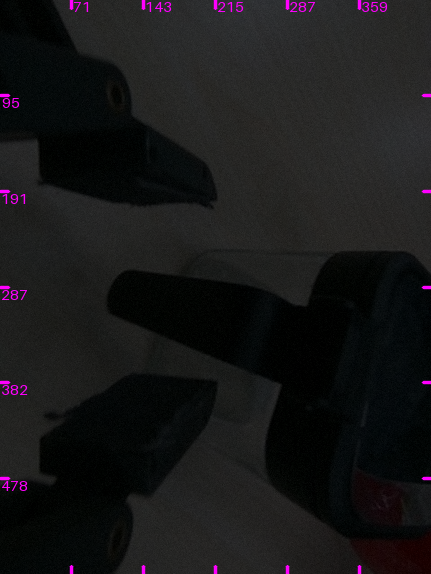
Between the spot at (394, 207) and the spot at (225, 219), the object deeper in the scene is the spot at (394, 207).
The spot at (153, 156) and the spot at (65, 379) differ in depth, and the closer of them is the spot at (153, 156).
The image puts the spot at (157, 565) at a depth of 17 centimeters.
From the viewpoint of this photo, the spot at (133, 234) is 15 centimeters away.
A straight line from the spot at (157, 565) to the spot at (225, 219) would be 15 centimeters long.
